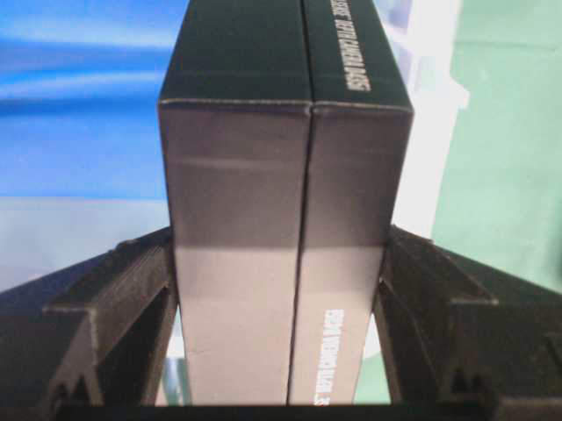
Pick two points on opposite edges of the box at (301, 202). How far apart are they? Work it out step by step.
True size ~ 4.9 cm
Edge pixels: (169, 202), (393, 202)
Size in the image = 393 - 169 = 224 px
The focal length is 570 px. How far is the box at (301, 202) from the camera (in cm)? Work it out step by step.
Distance from the camera = focal length * true size / size in the image = 570 * 4.9 / 224 = 12.5 cm
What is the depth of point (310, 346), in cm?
15.2
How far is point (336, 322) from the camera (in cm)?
14.8
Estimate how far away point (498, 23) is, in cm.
38.2
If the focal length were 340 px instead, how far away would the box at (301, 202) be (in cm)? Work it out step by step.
Distance from the camera = focal length * true size / size in the image = 340 * 4.9 / 224 = 7.4 cm
